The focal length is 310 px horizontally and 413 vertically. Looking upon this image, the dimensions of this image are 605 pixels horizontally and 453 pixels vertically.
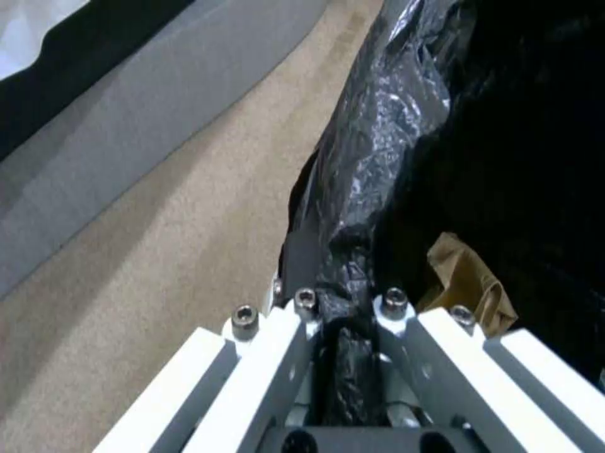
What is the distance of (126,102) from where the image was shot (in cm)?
48.6

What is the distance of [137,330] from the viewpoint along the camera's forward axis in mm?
453

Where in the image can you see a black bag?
(391, 158)

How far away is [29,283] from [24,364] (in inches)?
3.96

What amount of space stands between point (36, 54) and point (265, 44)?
493 millimetres

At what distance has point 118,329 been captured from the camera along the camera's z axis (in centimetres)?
45.1

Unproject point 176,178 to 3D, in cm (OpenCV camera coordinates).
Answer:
(-24.7, -6.9, 59.4)

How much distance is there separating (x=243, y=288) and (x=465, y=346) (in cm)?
45.5

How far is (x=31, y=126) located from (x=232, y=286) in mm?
299

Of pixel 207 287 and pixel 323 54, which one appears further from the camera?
pixel 323 54

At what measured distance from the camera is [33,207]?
429 millimetres

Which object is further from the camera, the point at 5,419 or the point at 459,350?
the point at 5,419

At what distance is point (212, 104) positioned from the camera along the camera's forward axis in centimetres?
65.1

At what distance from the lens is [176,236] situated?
1.751ft

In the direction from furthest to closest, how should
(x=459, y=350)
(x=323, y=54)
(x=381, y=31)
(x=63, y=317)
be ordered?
(x=323, y=54) > (x=63, y=317) > (x=381, y=31) > (x=459, y=350)

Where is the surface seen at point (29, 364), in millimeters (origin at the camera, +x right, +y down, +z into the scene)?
(-381, 145, 419)

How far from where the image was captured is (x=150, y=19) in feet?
1.52

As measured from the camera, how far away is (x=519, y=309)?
0.23 m
